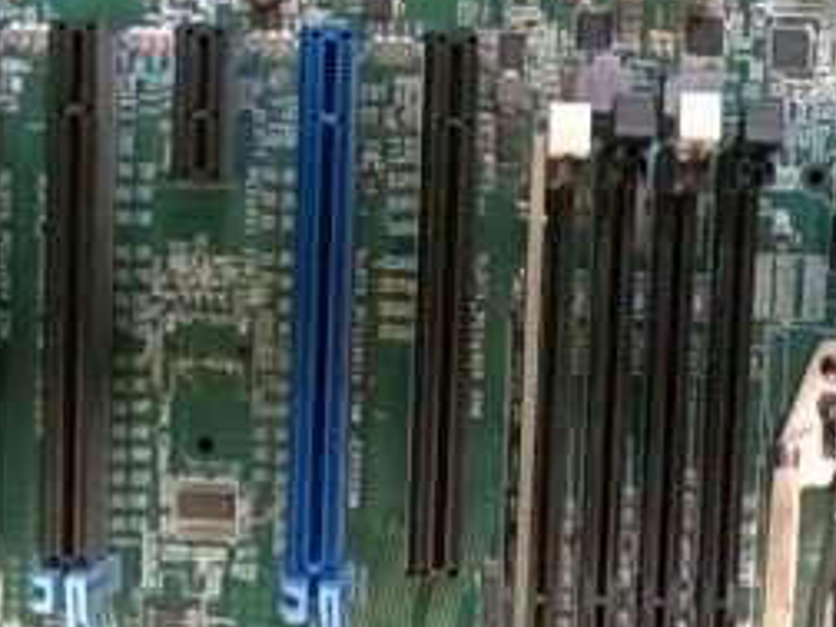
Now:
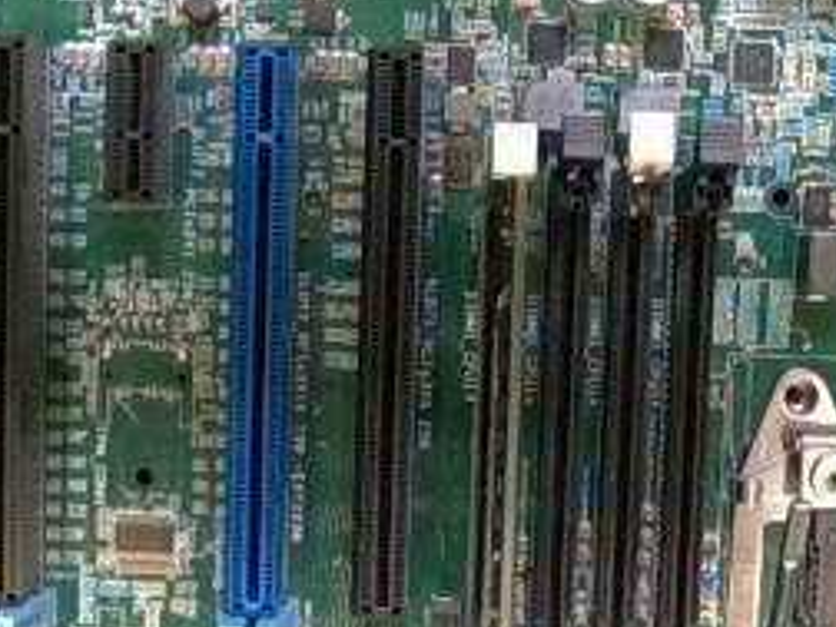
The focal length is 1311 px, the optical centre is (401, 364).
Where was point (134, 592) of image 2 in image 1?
[196, 557]
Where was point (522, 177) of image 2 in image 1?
[575, 156]
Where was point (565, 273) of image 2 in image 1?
[612, 249]
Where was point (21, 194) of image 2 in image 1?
[91, 172]
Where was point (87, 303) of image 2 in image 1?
[152, 278]
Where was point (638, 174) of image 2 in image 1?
[685, 152]
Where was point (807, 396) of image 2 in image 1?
out of view
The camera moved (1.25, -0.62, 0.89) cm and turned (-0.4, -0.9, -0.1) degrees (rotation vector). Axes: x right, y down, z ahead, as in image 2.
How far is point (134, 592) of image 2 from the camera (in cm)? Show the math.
Same point in image 1: (196, 557)
Lens distortion: small
Corrected for the turn = (196, 557) rotated by (0.4, 0.9, 0.1) degrees = (217, 547)
Shift in x = 217 - 134 = 83 px
Pixels from centre = 217 - 401 = -184 px
Depth = (focal length × move right - pixels from centre × move ahead) / shift = (1311 × 1.25 - (-184) × 0.89) / 83 = (1638.75 - (-163.76)) / 83 = 1802.51 / 83 = 21.7 cm
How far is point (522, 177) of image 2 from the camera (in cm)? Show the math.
Same point in image 1: (575, 156)
Lens distortion: small
Corrected for the turn = (575, 156) rotated by (0.4, 0.9, 0.1) degrees = (597, 146)
Shift in x = 597 - 522 = 75 px
Pixels from centre = 597 - 401 = 196 px
Depth = (focal length × move right - pixels from centre × move ahead) / shift = (1311 × 1.25 - 196 × 0.89) / 75 = (1638.75 - 174.44) / 75 = 1464.31 / 75 = 19.5 cm
